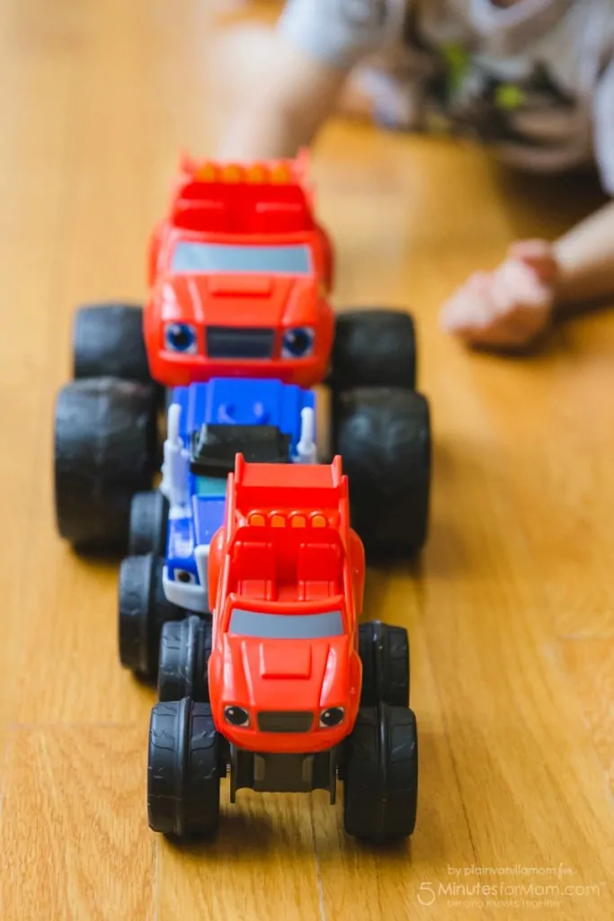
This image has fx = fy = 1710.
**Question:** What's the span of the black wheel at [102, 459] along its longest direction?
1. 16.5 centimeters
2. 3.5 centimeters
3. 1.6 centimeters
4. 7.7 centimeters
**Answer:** 4

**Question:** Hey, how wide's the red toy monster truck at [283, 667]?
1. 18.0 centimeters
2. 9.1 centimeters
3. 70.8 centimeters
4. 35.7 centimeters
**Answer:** 2

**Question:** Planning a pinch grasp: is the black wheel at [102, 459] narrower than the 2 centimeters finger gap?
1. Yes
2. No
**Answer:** 2

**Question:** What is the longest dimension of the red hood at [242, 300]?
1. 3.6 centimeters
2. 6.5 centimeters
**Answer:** 2

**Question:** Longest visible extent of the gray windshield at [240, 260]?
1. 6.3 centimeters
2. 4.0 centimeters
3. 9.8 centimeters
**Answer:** 1

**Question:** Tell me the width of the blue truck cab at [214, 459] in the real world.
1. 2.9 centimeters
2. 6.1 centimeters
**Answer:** 2

